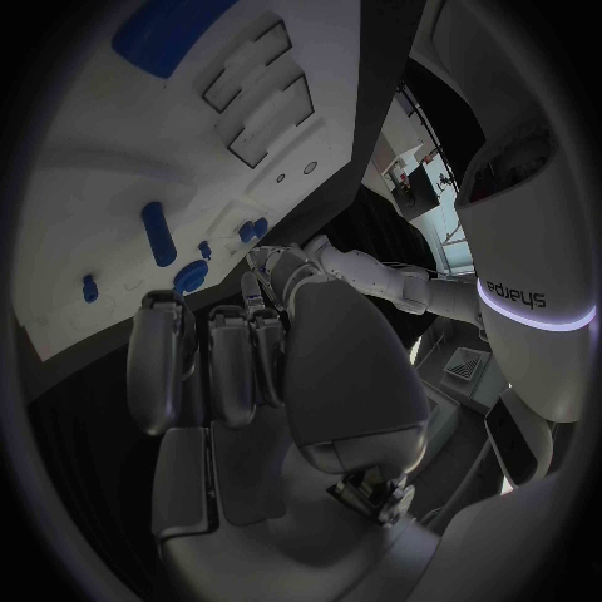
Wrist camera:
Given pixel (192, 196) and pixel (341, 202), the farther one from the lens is pixel (341, 202).
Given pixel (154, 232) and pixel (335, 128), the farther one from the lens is pixel (335, 128).
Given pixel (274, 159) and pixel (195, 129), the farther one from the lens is pixel (274, 159).
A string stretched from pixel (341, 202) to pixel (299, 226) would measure twenty centimetres.
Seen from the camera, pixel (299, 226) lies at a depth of forty-seven centimetres.
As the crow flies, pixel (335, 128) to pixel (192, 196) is eighteen centimetres.
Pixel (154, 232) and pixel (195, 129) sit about six centimetres from each other.
